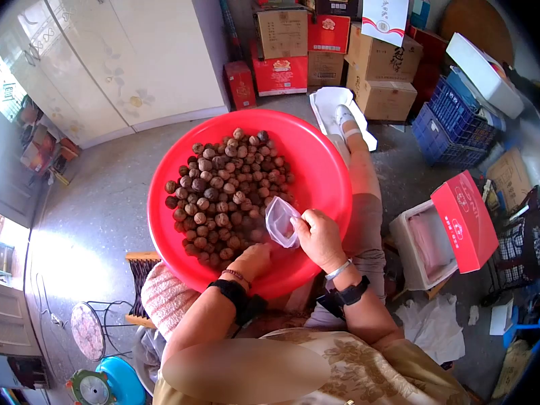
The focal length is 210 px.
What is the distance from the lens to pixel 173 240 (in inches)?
19.03

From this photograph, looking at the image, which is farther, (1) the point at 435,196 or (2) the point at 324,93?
(2) the point at 324,93

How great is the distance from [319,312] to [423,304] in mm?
439

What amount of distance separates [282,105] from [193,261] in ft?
3.98

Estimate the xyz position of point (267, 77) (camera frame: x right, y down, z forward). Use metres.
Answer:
(-0.007, -0.778, 1.123)

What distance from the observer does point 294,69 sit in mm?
1129

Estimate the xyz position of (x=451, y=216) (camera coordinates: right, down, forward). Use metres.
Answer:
(0.545, 0.039, 0.445)

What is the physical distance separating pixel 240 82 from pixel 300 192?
0.88 metres

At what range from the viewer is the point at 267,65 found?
105.3cm

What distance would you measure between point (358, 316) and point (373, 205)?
324 millimetres

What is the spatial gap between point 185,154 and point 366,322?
64.9 centimetres

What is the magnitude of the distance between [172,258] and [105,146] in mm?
1776

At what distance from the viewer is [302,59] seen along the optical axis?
3.484ft

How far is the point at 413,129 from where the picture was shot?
114.5cm

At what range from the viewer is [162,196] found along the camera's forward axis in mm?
519

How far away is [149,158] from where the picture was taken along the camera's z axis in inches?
48.22

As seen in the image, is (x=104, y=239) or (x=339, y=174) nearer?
(x=339, y=174)

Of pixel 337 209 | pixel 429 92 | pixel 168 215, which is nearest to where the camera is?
pixel 337 209

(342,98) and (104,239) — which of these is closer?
(104,239)

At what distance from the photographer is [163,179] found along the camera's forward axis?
53.4 cm

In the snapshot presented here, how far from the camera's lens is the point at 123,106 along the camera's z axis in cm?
106.2

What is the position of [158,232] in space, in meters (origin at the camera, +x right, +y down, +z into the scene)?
(-0.275, 0.074, 0.459)

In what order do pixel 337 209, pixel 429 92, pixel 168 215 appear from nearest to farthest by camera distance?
1. pixel 337 209
2. pixel 168 215
3. pixel 429 92
